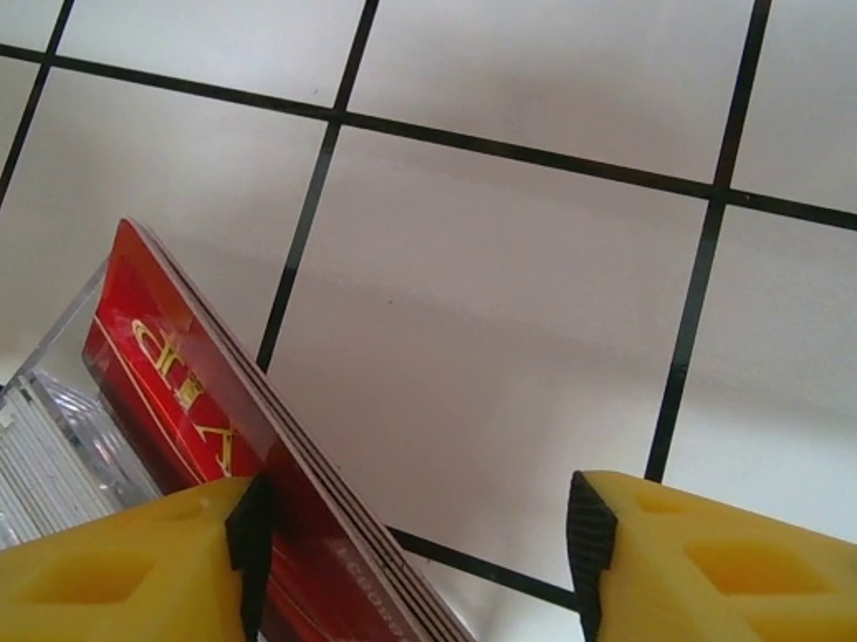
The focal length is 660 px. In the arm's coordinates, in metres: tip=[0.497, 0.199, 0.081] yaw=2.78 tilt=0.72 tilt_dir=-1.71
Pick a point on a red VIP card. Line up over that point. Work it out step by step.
Red VIP card: pixel (191, 378)
Where the gripper would land: (471, 473)
Gap right in the image ~ -0.031 m
Gap up in the image ~ 0.018 m
Image right, in the arm's axes = (cos(yaw), sin(yaw)) = (cos(2.78), sin(2.78)) = (-0.935, 0.354)
Image up, in the arm's axes = (-sin(yaw), cos(yaw)) = (-0.354, -0.935)
Move = gap right * image right + gap up * image up = -0.031 * (-0.935, 0.354) + 0.018 * (-0.354, -0.935) = (0.023, -0.028) m
New position = tip + move = (0.497, 0.199) + (0.023, -0.028) = (0.520, 0.171) m
Length of the move = sqrt(0.023**2 + (-0.028)**2) = 0.036 m
Lined up before the move (within 0.02 m)? 0.036 >= 0.02, so no
